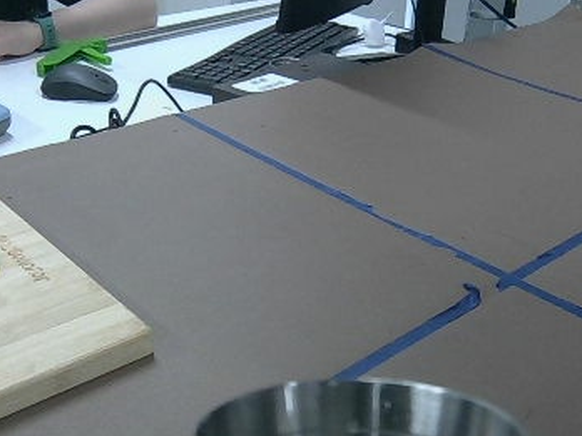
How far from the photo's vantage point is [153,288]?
0.509 m

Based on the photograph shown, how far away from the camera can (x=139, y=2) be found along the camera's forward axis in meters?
1.403

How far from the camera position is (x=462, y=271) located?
547 millimetres

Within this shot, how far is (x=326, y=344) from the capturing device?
1.514ft

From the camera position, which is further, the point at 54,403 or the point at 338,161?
the point at 338,161

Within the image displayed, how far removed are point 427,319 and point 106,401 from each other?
0.205 meters

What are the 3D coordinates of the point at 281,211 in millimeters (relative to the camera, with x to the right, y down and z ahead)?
(-7, -5, 616)

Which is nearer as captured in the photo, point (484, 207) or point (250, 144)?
point (484, 207)

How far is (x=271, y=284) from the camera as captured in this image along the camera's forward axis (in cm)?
52.0

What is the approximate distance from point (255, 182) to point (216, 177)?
0.034 m

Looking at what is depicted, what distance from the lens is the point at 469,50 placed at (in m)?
1.059

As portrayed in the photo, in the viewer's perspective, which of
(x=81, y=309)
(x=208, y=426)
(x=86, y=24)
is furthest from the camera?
(x=86, y=24)

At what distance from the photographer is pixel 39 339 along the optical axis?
0.425 m

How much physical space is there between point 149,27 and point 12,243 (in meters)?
0.993

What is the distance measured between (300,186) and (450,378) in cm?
26.3

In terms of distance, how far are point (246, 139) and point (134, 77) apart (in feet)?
1.706

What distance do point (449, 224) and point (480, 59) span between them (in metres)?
0.482

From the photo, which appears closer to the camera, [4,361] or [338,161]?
[4,361]

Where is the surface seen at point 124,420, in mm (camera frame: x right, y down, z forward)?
(-86, 105, 395)

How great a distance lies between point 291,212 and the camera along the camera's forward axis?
0.614 meters

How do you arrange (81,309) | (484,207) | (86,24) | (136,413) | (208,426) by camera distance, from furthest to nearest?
(86,24) → (484,207) → (81,309) → (136,413) → (208,426)

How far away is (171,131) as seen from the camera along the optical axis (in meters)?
0.754

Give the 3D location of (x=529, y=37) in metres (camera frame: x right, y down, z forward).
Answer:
(0.342, -0.258, 1.142)
